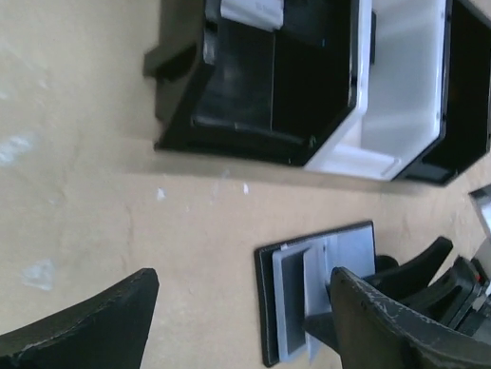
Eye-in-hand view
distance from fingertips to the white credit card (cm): 22.2
